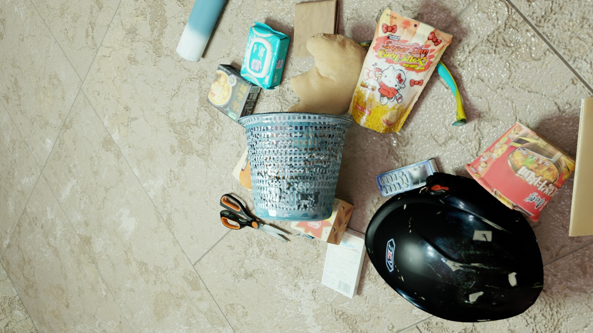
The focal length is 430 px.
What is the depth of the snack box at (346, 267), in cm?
96.9
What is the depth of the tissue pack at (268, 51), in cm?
95.5
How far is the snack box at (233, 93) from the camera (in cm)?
103.9
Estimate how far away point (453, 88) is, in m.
0.746
